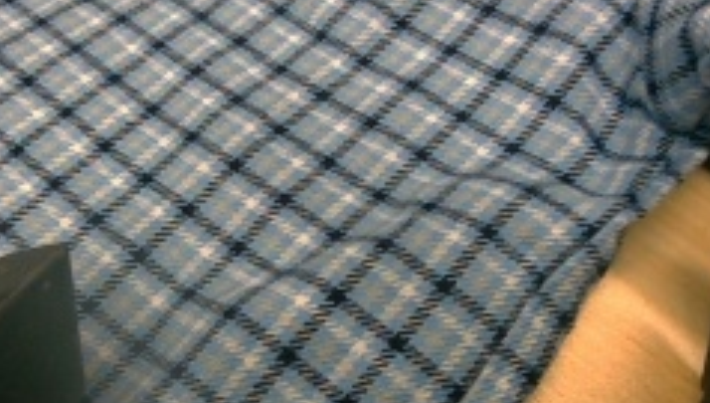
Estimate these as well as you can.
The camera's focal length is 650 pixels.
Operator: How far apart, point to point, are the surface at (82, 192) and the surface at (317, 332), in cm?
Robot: 4.9 centimeters
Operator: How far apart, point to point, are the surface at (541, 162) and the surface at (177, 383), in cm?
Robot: 6.9 centimeters
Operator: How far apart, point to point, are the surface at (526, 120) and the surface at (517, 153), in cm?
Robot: 0.7 centimeters
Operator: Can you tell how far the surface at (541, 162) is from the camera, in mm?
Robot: 112 millimeters
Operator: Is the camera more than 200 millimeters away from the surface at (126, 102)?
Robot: no
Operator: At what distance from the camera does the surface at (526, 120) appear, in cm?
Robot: 11.6 centimeters
